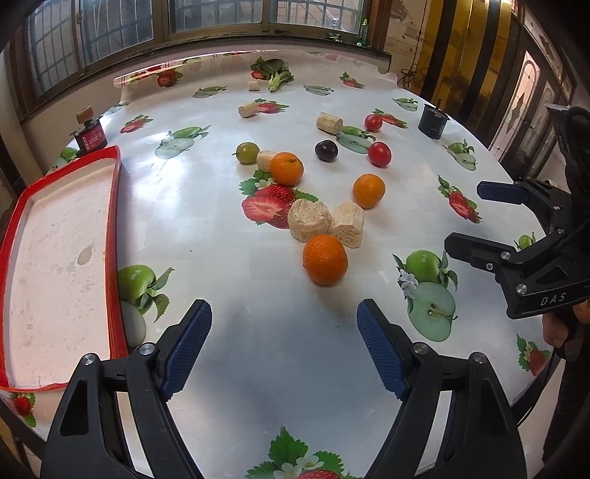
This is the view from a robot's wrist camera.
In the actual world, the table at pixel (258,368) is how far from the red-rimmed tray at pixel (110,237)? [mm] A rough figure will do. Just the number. 164
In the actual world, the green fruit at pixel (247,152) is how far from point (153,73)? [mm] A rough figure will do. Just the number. 444
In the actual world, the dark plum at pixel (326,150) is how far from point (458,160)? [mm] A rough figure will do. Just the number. 318
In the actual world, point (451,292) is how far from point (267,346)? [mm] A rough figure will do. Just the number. 178
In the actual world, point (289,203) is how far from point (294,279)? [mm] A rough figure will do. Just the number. 82
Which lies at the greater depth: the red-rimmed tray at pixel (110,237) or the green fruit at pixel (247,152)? green fruit
